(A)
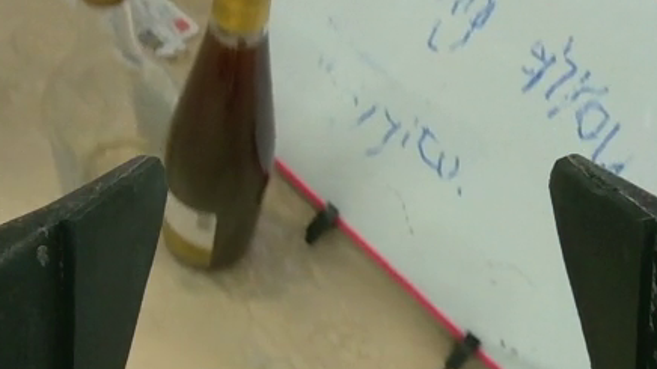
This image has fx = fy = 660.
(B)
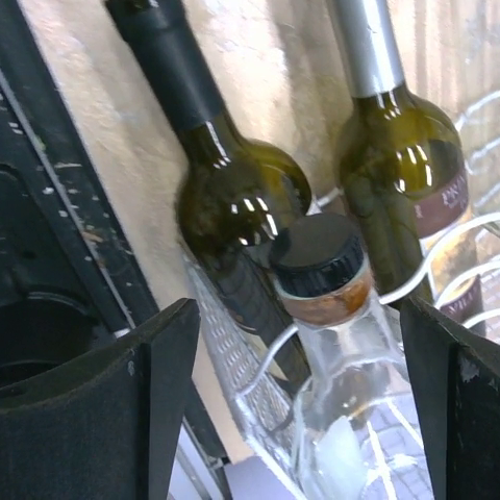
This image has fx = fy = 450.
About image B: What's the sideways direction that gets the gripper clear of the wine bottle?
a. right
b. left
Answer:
b
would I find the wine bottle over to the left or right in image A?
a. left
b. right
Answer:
a
